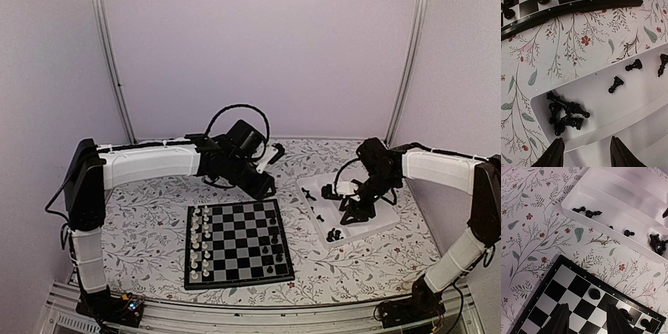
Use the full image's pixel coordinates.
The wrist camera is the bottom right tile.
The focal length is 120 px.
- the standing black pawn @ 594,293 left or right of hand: right
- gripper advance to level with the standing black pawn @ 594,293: 9 centimeters
